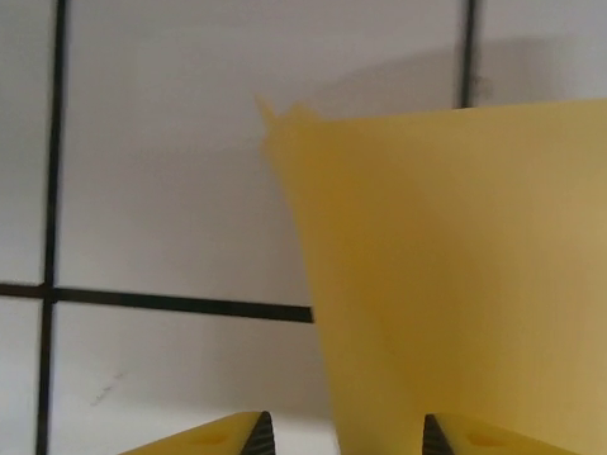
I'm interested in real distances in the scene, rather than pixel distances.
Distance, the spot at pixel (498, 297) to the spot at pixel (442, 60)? approx. 2.2 inches
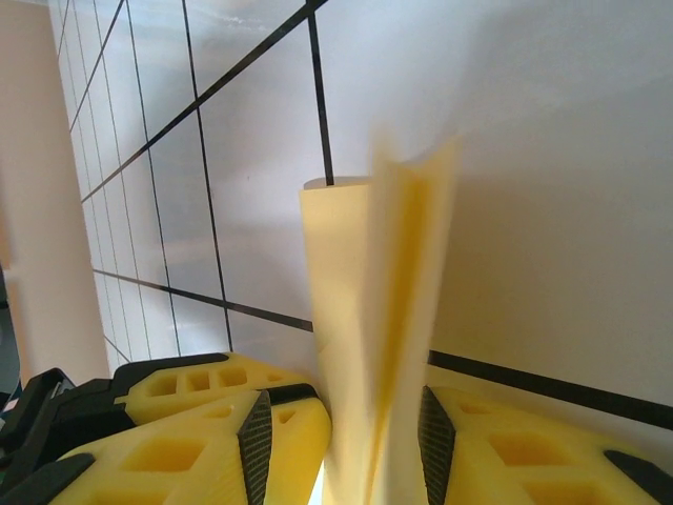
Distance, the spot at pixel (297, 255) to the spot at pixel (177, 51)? approx. 5.6 inches
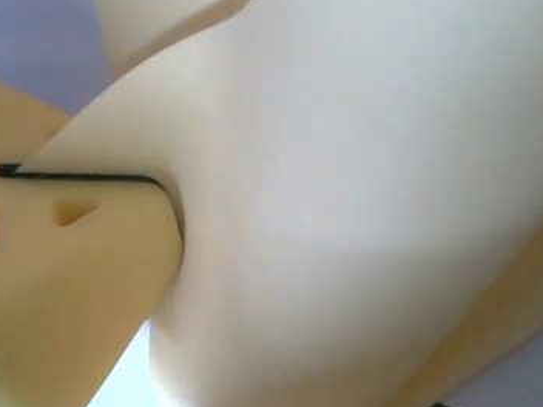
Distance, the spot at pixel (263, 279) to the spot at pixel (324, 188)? approx. 0.6 inches
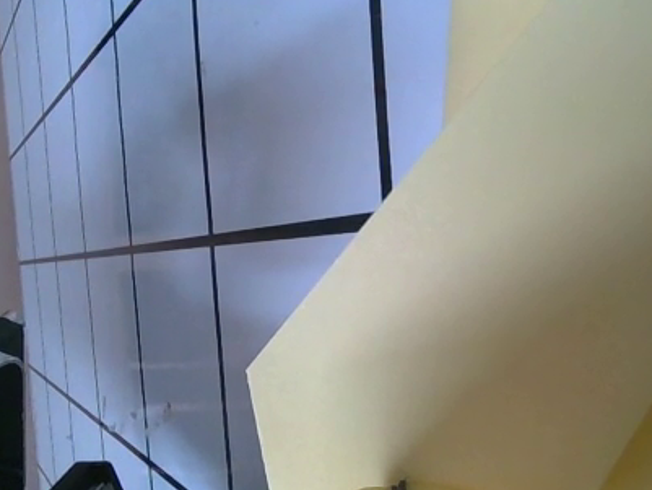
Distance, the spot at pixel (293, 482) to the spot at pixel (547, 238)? approx. 3.0 inches
